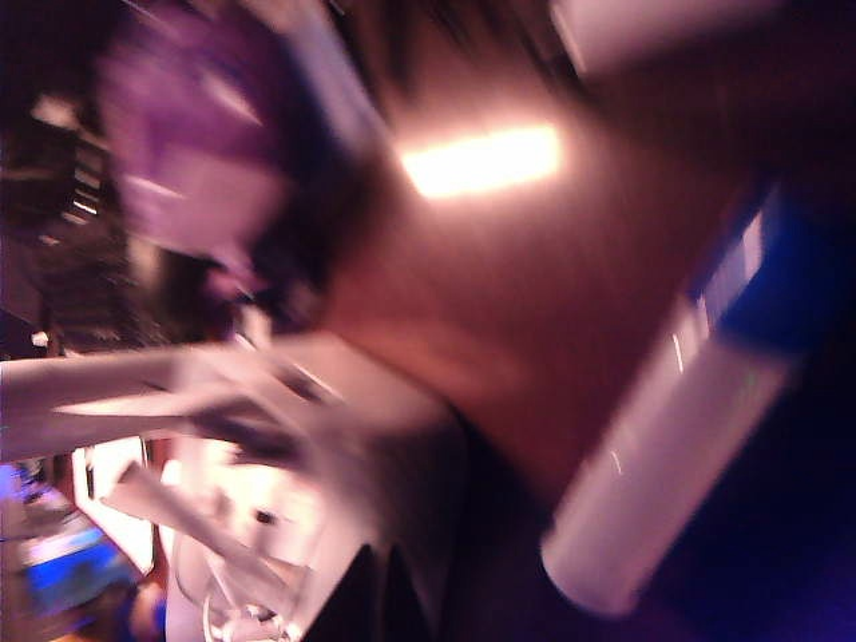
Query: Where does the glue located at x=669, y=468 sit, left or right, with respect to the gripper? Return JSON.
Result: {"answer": "right"}
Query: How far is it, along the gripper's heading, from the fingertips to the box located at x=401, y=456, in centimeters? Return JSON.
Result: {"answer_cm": 13.4}
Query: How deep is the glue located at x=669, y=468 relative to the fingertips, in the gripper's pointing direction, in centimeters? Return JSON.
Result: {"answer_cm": 7.3}
